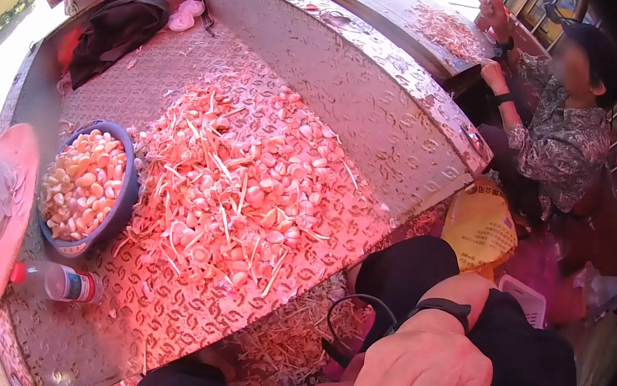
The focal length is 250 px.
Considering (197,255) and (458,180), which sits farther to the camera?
(197,255)

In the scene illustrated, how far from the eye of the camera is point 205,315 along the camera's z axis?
35.7cm

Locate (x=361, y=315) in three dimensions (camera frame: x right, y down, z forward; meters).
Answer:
(0.176, 0.380, 0.695)

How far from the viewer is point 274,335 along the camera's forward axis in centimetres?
60.6

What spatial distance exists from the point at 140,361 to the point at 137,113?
58.8cm

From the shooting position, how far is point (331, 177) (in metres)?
0.47

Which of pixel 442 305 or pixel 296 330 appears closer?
pixel 442 305

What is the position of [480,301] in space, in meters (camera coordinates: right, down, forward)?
(0.191, 0.110, 0.197)

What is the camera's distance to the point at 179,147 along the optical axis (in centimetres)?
41.0

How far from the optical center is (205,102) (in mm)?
508

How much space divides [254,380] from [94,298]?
0.55 meters

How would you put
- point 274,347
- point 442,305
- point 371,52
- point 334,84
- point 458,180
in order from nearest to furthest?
point 442,305, point 458,180, point 371,52, point 334,84, point 274,347

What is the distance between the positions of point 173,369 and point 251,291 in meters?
0.33

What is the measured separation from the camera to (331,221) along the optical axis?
45.4 cm

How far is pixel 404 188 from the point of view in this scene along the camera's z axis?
41.0 cm

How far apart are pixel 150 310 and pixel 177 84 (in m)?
0.56

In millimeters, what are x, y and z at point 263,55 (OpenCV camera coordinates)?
(-111, -379, 591)

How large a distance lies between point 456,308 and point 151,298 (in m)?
0.47

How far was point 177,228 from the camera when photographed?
37.5cm

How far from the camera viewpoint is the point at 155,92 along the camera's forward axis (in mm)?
536

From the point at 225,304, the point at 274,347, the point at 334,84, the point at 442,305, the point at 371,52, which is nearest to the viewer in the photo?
the point at 442,305

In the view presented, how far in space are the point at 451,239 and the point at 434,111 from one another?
1.696 feet
